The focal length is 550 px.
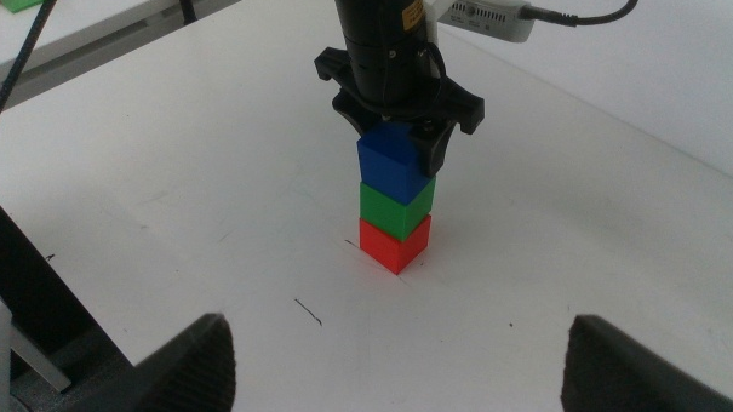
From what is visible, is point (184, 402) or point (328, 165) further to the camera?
point (328, 165)

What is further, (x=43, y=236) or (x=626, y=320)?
(x=43, y=236)

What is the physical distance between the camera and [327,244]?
1.850 feet

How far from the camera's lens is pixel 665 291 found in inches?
21.03

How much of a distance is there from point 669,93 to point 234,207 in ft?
1.71

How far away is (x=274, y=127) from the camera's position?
680mm

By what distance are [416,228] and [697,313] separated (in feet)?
0.91

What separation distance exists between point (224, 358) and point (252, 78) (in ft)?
2.23

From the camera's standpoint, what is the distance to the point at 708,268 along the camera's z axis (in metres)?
0.55

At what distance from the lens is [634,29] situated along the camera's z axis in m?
0.64

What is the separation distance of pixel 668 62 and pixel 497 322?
0.37 m

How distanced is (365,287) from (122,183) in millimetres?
302

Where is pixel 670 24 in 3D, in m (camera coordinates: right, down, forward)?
(0.335, -0.199, 0.607)

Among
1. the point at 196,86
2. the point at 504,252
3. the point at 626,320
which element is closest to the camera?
the point at 626,320

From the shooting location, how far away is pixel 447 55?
793 millimetres

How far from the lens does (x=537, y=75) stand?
2.506 ft

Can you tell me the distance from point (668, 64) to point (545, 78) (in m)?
0.16

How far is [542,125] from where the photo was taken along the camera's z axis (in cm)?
69.4

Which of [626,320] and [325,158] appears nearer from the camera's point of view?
[626,320]

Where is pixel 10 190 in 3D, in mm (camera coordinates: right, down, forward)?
(-392, -17, 604)

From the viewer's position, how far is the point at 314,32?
0.82 m

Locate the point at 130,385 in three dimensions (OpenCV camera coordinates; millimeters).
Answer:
(-36, 27, 84)

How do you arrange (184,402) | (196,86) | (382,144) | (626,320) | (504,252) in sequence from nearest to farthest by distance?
(184,402) < (382,144) < (626,320) < (504,252) < (196,86)
